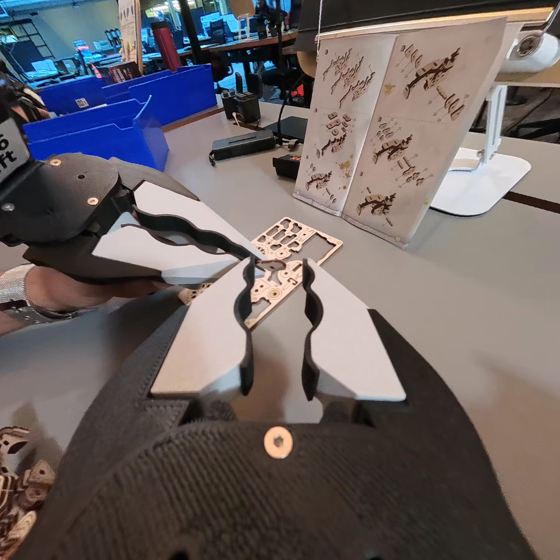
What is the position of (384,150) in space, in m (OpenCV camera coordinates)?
(0.104, -0.128, 0.233)

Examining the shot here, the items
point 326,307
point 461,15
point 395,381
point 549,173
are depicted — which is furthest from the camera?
point 549,173

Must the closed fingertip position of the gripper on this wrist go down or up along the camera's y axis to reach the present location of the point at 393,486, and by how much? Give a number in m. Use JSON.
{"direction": "down", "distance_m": 0.053}

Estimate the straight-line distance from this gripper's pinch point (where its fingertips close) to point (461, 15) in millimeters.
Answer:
235

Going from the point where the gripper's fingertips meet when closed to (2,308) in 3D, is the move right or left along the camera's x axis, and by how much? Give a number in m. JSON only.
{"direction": "left", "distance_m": 0.230}

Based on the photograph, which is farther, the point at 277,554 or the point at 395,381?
the point at 395,381

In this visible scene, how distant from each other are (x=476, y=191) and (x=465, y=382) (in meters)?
0.25

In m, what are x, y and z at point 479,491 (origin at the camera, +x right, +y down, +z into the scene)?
(0.039, 0.042, 0.046)

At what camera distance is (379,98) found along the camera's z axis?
22.5 cm

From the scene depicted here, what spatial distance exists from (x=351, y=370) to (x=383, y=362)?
0.01 meters

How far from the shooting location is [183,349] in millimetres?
75

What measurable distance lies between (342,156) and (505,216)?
0.19 meters

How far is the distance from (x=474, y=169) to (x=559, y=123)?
2.16 meters

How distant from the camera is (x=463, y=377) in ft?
0.52

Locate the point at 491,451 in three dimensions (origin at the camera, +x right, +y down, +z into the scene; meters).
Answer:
(0.119, 0.096, 0.132)

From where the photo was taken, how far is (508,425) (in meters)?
0.14

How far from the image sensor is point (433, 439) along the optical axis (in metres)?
0.05

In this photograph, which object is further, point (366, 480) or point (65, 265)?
point (65, 265)

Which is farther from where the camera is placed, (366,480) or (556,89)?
(556,89)

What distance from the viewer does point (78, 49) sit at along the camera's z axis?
4.05 meters

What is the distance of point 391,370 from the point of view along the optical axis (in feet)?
0.23

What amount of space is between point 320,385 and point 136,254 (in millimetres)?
130

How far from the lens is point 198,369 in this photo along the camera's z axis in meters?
0.07

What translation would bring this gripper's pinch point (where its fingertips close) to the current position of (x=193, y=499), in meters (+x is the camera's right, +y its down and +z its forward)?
(-0.016, 0.054, -0.110)

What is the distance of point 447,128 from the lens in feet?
0.61

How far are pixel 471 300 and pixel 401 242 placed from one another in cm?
8.1

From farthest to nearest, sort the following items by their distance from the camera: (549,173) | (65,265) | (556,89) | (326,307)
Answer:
(556,89) > (549,173) > (65,265) > (326,307)
